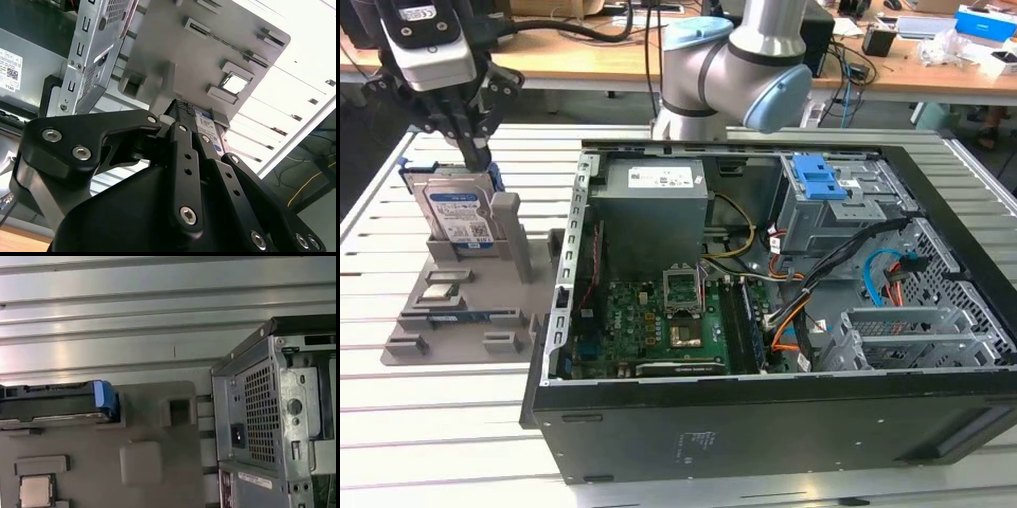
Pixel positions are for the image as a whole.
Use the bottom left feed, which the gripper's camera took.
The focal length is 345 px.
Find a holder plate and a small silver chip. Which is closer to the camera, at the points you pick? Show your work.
Holder plate: pixel (148, 467), depth ~ 23.3 cm
Small silver chip: pixel (35, 492), depth ~ 35.6 cm
Comparison: 23.3 < 35.6
Answer: holder plate
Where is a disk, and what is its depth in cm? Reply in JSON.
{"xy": [27, 400], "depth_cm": 22.3}
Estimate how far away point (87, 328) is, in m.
0.384
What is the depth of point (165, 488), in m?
0.371
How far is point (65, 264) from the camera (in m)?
0.388
